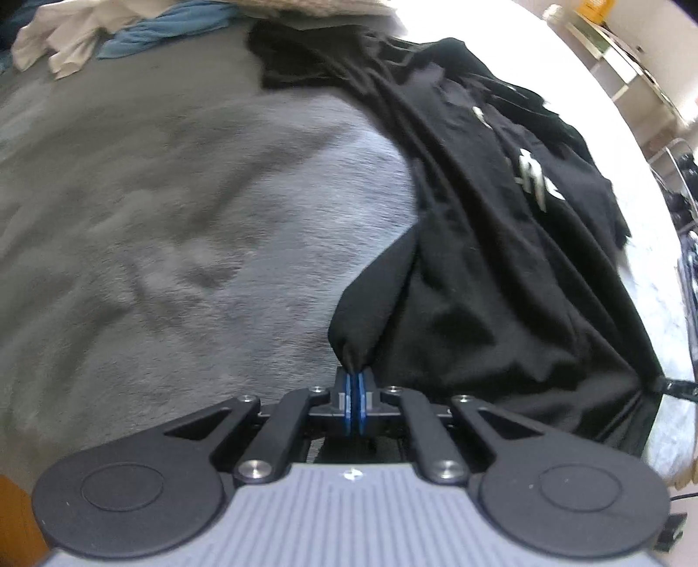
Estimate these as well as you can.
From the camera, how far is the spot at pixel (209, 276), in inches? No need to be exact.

Approximately 7 in

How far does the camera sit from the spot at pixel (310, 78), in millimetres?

Approximately 263 mm

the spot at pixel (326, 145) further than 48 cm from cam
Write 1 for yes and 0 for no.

0

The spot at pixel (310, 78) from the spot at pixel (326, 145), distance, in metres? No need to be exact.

Approximately 0.10 m

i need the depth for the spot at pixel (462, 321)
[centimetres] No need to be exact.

Approximately 19 cm

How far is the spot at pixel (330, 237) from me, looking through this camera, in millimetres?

Approximately 210 mm

